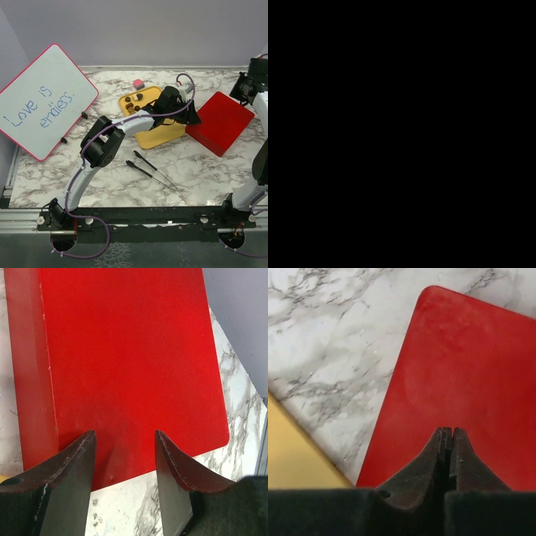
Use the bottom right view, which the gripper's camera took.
hey which is further back, the spot at pixel (303, 530) or the lid at (531, 385)
the lid at (531, 385)
what's the real distance the lid at (531, 385) to the spot at pixel (421, 438)
about 0.099 m
What is the distance between the camera and the spot at pixel (312, 433)?
about 0.389 m
Find the distance between the spot at pixel (345, 425) and the spot at pixel (303, 530).
about 0.341 m
I'd like to know which is nearer the camera: the spot at pixel (347, 332) or the spot at pixel (428, 329).
the spot at pixel (428, 329)
Give the 3D distance separating the spot at pixel (428, 329) and the spot at pixel (273, 349).
about 0.222 m
Estimate how far from the lens the spot at pixel (421, 438) is.
about 0.263 m
Where along the depth axis is the spot at pixel (273, 349), counting from the camera?
about 0.397 m
